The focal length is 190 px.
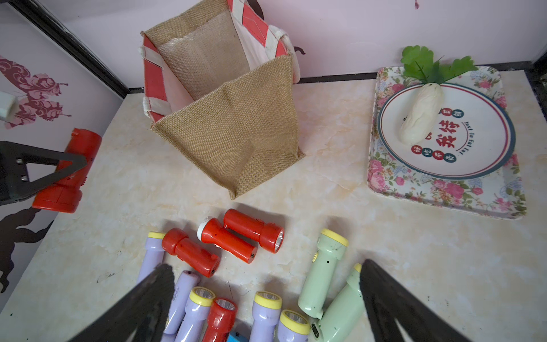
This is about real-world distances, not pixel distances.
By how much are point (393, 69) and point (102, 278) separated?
0.82 meters

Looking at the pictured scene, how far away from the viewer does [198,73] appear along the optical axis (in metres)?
0.43

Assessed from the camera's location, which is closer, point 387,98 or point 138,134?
point 387,98

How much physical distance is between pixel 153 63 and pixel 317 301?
0.45 metres

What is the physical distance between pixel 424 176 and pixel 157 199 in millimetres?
591

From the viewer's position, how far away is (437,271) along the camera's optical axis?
29.7cm

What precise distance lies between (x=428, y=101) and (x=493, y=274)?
0.27m

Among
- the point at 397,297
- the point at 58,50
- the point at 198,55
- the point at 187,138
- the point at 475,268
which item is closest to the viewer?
the point at 397,297

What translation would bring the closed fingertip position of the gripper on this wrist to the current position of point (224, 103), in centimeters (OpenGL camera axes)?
(-5.6, 12.5, -15.4)

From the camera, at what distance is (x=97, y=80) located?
2.268 ft

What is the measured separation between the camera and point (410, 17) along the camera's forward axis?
0.41 metres

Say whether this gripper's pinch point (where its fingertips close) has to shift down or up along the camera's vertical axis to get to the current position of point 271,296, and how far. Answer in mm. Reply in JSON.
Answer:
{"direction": "down", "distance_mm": 155}

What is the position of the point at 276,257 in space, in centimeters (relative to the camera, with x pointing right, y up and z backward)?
(1.9, -16.4, -36.4)

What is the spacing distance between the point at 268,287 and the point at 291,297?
0.04 m

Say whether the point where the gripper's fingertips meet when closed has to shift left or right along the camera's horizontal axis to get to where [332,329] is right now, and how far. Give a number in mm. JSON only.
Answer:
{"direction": "right", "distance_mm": 95}

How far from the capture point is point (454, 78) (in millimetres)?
404

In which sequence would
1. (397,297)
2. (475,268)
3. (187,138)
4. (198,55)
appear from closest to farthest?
1. (397,297)
2. (187,138)
3. (475,268)
4. (198,55)

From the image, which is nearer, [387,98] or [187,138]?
[187,138]

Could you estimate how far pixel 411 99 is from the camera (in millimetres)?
399

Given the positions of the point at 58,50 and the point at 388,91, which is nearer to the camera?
the point at 388,91

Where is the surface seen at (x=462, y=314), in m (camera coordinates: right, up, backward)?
(0.278, -0.199, -0.271)

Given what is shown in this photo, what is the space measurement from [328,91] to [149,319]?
519 mm

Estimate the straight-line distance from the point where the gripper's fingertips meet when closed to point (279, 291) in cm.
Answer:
29.4

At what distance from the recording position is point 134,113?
0.67m

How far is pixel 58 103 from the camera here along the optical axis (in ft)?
1.97

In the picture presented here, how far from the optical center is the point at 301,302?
30.0 centimetres

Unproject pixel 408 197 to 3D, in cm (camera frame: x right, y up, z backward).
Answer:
(25.6, -5.6, -34.5)
